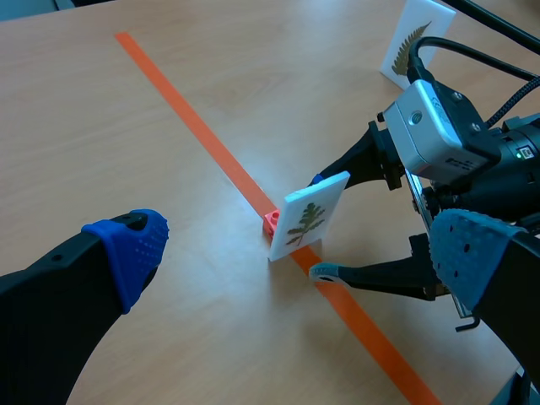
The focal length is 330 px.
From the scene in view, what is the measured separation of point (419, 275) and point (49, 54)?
482 millimetres

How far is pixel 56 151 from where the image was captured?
1.092ft

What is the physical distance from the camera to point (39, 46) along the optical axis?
0.414 m

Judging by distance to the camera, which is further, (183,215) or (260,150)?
(260,150)

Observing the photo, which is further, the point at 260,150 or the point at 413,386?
the point at 260,150

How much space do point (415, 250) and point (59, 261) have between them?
186mm

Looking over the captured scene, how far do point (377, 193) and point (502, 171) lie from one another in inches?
6.36

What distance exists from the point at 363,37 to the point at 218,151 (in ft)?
1.013

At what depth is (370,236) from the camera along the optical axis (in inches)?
12.48

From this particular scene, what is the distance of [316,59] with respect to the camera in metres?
0.455

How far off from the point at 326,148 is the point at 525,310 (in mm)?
309

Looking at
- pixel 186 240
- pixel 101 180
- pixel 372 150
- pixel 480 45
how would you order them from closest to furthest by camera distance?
pixel 372 150, pixel 186 240, pixel 101 180, pixel 480 45

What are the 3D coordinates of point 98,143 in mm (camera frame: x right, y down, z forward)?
(-182, -69, 344)

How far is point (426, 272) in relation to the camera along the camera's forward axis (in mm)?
190

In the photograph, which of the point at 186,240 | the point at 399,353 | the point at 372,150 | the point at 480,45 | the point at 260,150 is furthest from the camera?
the point at 480,45

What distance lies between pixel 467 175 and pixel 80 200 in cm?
31.2

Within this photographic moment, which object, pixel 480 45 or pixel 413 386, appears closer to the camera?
pixel 413 386

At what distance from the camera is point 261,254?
29.6cm

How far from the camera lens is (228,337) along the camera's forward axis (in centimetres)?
25.7

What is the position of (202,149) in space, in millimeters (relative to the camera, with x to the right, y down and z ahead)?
(-75, -63, 353)

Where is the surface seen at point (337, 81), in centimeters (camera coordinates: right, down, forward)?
(8.4, -16.8, 43.5)

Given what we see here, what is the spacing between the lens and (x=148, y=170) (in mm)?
332

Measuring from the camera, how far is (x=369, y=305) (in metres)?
0.282
